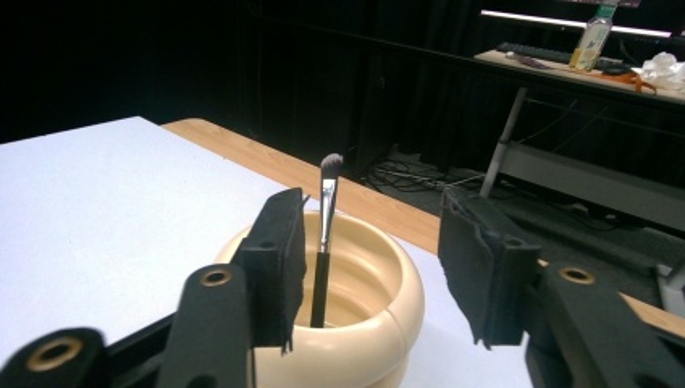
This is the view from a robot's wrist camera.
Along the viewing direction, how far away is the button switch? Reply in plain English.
I don't see the button switch anywhere in the frame.
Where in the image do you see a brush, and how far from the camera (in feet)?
x=327, y=210, 0.6 feet
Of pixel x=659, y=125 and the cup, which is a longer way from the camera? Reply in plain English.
As for pixel x=659, y=125 and the cup, the farther away is pixel x=659, y=125.
